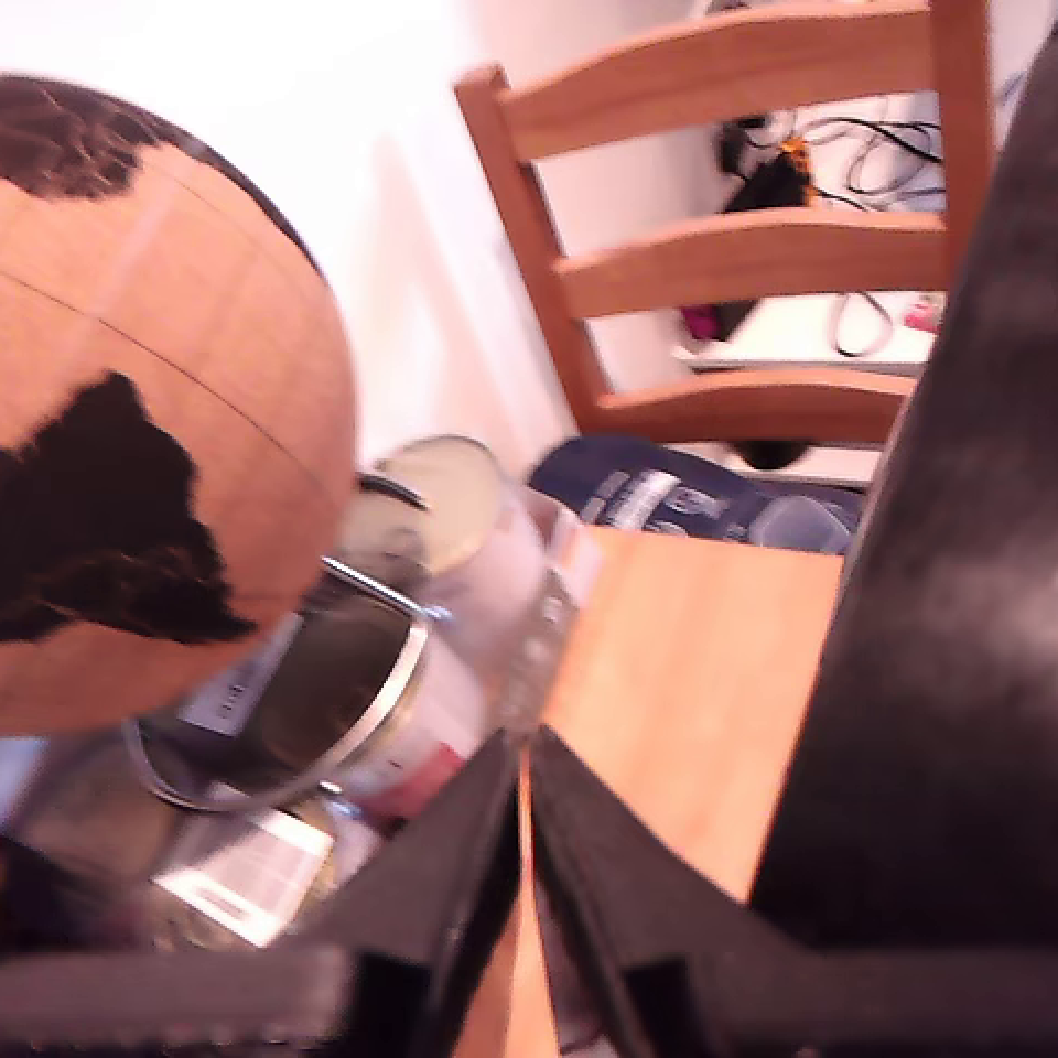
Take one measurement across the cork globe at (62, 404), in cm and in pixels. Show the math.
Physical size ≈ 23.7 cm
Opposite edges: (60, 733), (65, 83)
Size in pixels = √((65 − 60)² + (733 − 83)²) = 650 px
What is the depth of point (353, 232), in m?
0.790
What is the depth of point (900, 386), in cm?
82.0
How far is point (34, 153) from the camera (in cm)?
33.0
